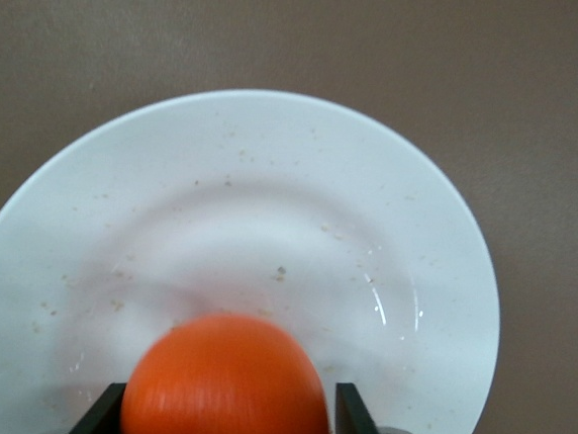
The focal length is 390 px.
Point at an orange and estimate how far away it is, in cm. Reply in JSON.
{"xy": [224, 407], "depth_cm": 11.7}
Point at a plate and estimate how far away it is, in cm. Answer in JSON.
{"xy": [282, 207], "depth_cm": 16.8}
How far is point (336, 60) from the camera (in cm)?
17.3
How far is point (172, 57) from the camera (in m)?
0.166
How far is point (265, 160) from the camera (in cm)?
15.5
